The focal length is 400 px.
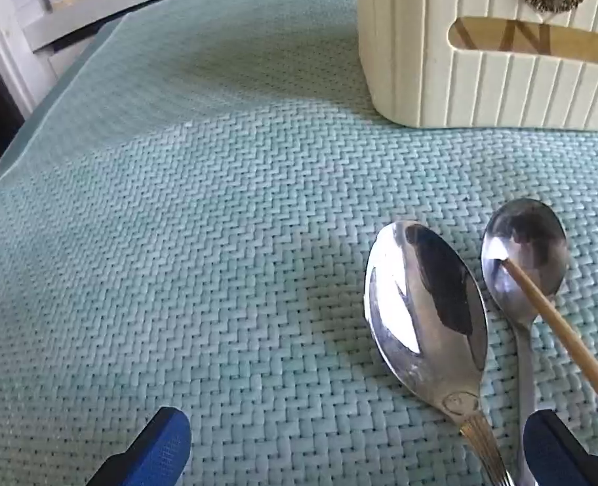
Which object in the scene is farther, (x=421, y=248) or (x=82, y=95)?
(x=82, y=95)

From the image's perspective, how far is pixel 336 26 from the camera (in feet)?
1.069

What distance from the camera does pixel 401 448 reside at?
111mm

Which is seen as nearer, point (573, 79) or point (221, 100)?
point (573, 79)

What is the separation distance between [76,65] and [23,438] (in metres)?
0.446

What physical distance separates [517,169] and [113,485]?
20.4cm

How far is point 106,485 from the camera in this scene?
71 mm

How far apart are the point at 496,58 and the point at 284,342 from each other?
0.165 m

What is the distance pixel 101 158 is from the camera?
23.9 centimetres

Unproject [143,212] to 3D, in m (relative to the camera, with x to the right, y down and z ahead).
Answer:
(-0.082, -0.018, 0.203)

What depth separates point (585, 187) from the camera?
164mm

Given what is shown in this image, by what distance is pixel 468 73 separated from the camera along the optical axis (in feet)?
0.584

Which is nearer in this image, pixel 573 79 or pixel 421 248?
pixel 421 248

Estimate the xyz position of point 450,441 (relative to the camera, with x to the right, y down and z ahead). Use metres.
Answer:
(0.046, 0.062, 0.109)

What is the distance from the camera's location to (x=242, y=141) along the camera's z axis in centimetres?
22.4

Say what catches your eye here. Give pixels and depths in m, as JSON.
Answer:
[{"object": "cream holder", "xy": [496, 21], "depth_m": 0.155}, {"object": "small spoon", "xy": [538, 240], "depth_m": 0.129}, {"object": "teal mat", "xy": [162, 257], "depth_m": 0.180}, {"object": "large spoon", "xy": [434, 332], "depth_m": 0.118}]

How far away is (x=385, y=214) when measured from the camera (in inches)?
6.83
